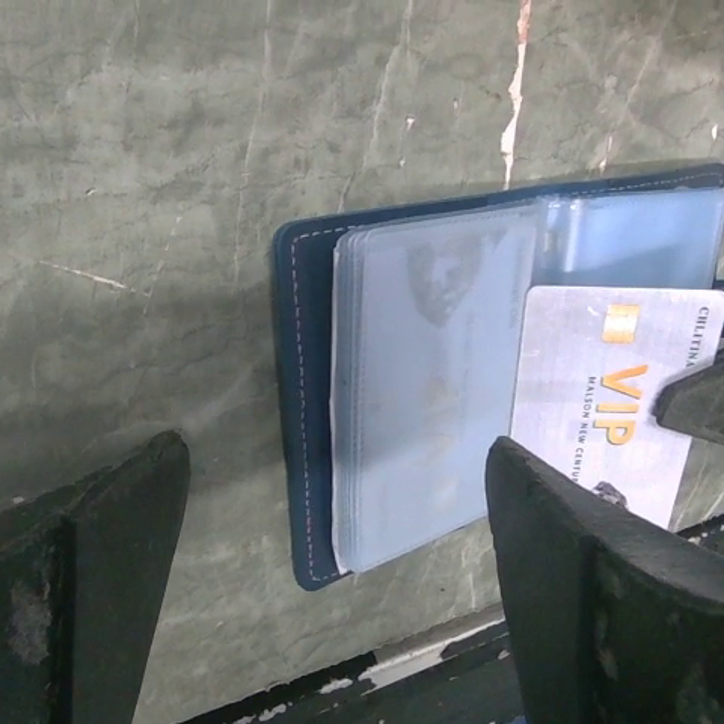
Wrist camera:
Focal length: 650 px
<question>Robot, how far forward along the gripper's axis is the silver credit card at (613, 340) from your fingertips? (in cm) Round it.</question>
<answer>4 centimetres</answer>
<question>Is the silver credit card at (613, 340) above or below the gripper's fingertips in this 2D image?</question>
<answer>above</answer>
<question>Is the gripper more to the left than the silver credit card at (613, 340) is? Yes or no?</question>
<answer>yes</answer>
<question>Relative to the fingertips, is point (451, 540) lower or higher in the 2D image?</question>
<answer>lower</answer>
